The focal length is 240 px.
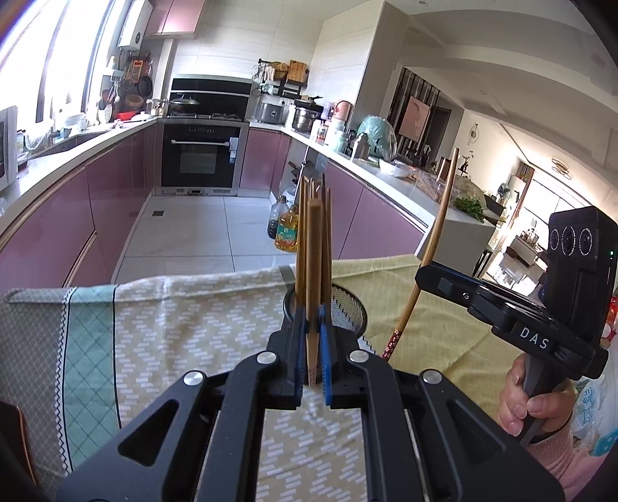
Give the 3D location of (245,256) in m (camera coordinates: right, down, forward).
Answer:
(-0.450, 0.046, 1.594)

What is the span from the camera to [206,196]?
2.19 meters

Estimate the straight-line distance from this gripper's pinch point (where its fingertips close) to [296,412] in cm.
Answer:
16.8

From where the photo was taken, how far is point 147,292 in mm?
272

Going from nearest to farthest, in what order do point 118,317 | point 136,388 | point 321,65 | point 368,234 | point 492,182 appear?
point 136,388 < point 118,317 < point 368,234 < point 321,65 < point 492,182

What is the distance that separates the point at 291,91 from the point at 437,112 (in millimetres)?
2765

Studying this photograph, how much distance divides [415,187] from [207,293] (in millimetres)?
1017

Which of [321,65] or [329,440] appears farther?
[321,65]

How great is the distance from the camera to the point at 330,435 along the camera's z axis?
7.83 inches

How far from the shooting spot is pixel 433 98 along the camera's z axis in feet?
9.86

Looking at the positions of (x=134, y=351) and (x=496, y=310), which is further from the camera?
(x=134, y=351)

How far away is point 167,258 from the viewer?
4.437 ft

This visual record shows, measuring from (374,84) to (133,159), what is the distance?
1.86 meters

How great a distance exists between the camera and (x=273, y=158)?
88.78 inches

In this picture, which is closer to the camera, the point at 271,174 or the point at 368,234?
the point at 368,234

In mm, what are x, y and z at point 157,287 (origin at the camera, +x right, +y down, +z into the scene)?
(-218, 53, 284)

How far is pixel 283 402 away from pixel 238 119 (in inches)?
97.40

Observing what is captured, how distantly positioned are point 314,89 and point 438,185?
76.58 inches

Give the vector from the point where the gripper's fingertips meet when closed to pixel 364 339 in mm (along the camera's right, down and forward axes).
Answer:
(79, 96, 196)

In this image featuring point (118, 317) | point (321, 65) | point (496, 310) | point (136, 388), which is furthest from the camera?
point (321, 65)

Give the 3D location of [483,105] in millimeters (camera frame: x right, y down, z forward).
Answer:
(3116, -2602, 2835)

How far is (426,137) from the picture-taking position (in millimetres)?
3445

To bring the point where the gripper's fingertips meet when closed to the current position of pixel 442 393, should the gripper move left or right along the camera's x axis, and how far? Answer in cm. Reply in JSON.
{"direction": "right", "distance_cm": 4.1}

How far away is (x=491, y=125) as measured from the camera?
3.44 metres

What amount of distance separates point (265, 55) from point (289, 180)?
1599 millimetres

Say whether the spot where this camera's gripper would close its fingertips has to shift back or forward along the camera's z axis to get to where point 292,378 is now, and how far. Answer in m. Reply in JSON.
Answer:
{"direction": "back", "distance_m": 0.059}

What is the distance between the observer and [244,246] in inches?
66.27
